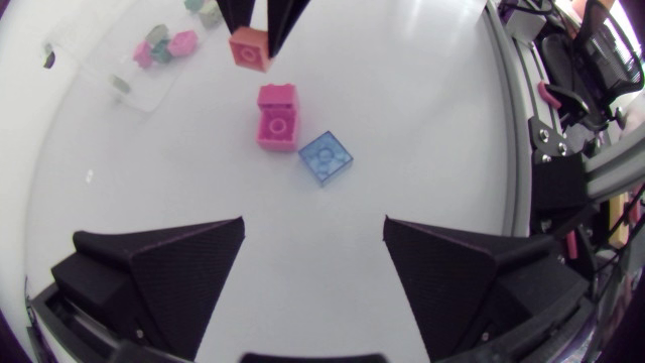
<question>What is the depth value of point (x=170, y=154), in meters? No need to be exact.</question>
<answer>roughly 0.21 meters</answer>
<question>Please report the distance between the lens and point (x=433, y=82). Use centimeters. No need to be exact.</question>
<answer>roughly 21 centimeters</answer>
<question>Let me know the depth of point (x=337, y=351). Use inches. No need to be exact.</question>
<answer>roughly 6 inches</answer>
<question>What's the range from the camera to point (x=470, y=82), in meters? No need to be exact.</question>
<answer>roughly 0.21 meters</answer>
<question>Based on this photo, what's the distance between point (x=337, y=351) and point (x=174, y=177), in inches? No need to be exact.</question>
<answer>roughly 9 inches</answer>
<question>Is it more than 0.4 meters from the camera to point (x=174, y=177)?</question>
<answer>no</answer>
